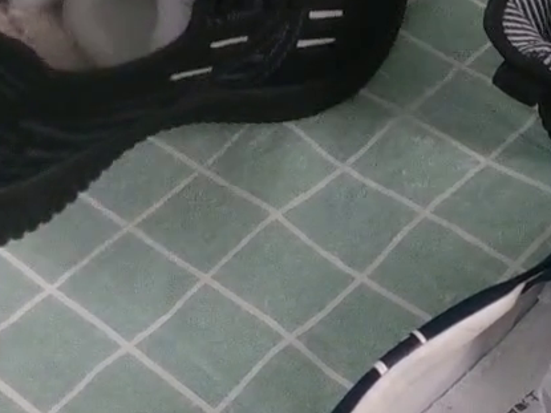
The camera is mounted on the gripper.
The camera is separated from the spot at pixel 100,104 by 42.4 centimeters.
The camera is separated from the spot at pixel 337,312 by 47.4 centimeters.
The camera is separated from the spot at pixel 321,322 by 47.3 centimeters.
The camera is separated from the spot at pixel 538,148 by 51.2 centimeters.
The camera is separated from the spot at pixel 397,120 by 54.0 centimeters.
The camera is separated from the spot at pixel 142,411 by 46.2 centimeters.
